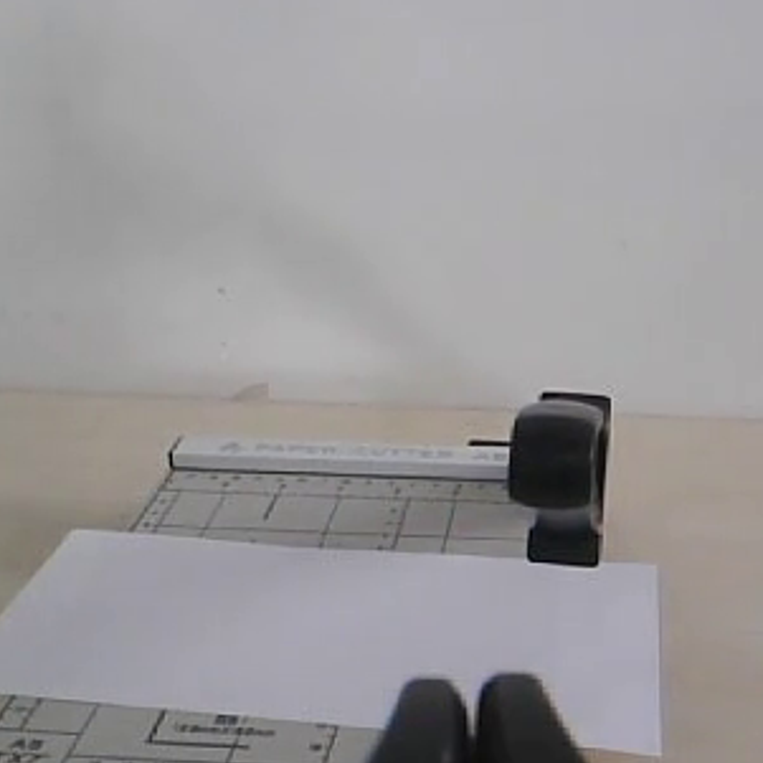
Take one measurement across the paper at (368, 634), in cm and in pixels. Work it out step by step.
Actual size ≈ 24.0 cm
Opposite edges: (13, 602), (657, 660)
Apparent size = √((657 - 13)² + (660 - 602)²) = 647 px
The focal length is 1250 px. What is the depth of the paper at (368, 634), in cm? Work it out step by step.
Distance = focal length · actual size / apparent size = 1250 · 24.0 / 647 = 46.4 cm
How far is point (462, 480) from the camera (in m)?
0.549
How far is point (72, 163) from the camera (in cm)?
67.0
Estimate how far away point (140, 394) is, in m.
0.732
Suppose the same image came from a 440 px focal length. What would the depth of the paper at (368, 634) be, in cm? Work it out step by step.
Distance = focal length · actual size / apparent size = 440 · 24.0 / 647 = 16.3 cm
